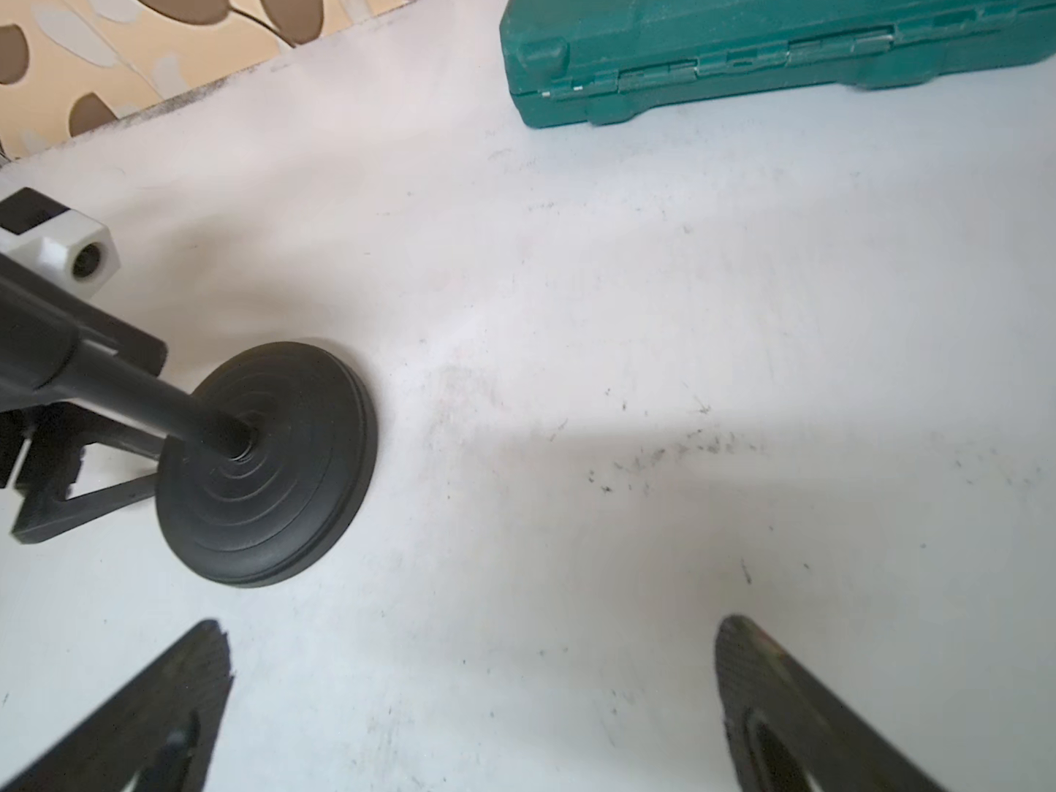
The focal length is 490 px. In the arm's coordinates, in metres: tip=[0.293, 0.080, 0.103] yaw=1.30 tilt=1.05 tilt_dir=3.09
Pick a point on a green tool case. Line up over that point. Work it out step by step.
Green tool case: pixel (634, 24)
Going straight down, the gripper lands at: (564, 670)
Offset right in the picture ~ 0.068 m
Offset up in the picture ~ 0.244 m
Picture right, in the arm's axes = (cos(yaw), sin(yaw)) = (cos(1.30), sin(1.30)) = (0.267, 0.964)
Picture up, in the arm's axes = (-sin(yaw), cos(yaw)) = (-0.964, 0.267)
Move = offset right * picture right + offset up * picture up = 0.068 * (0.267, 0.964) + 0.244 * (-0.964, 0.267) = (-0.217, 0.131) m
Goal = tip + move = (0.293, 0.080) + (-0.217, 0.131) = (0.076, 0.211) m
Length of the move = sqrt((-0.217)**2 + 0.131**2) = 0.253 m
Lined up before moving (within 0.02 m)? 0.253 >= 0.02, so no
